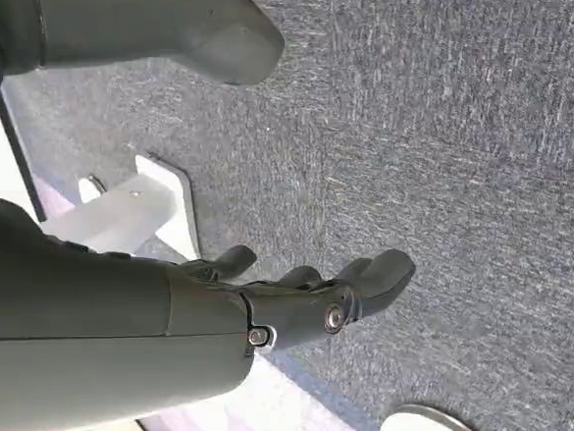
Estimate the camera's range to the spot at pixel [449, 85]. In m, please. Tell me briefly.
Looks like 0.582m.
Of the spot at pixel [436, 16] and the spot at pixel [146, 150], which one is farther from the camera? Tell me briefly.
The spot at pixel [146, 150] sits farther back.
Where along the depth axis is the spot at pixel [275, 11], counting from the camera, in m? Tell me briefly.
Roughly 0.760m from the viewpoint.
Say the depth of the spot at pixel [514, 71]. In m, please. Tell me briefly.
It's 0.517m away.
